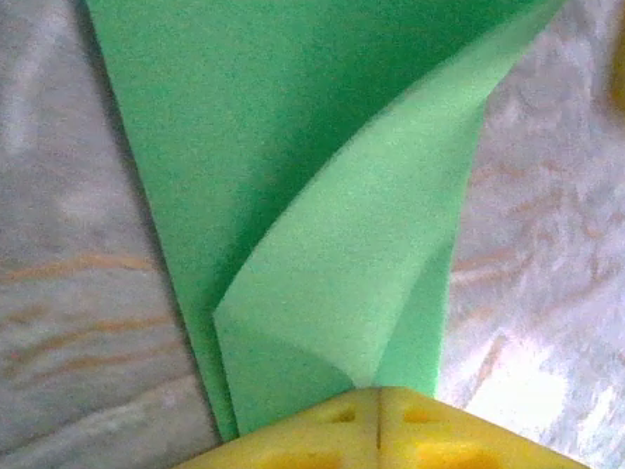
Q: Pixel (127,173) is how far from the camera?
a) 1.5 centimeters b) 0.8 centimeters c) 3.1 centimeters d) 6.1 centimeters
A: d
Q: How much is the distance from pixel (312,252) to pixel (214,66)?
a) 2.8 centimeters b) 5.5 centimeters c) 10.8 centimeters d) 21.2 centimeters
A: a
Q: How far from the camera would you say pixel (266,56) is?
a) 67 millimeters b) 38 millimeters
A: a
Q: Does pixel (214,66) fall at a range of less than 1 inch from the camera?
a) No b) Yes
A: a
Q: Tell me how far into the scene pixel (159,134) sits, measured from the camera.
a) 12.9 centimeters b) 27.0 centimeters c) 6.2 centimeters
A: c
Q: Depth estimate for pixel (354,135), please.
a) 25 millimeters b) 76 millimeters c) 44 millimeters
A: b
